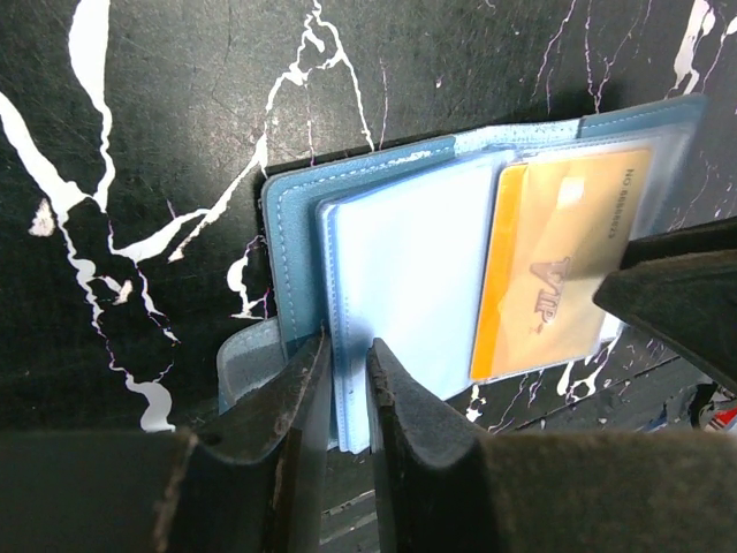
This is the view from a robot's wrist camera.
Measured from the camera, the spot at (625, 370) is 293 millimeters away.
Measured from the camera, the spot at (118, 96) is 96 millimeters away.
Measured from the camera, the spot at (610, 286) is 164 millimeters away.
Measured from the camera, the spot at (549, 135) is 157 millimeters away.
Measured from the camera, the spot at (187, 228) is 115 millimeters away.
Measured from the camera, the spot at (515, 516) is 30 millimeters away.
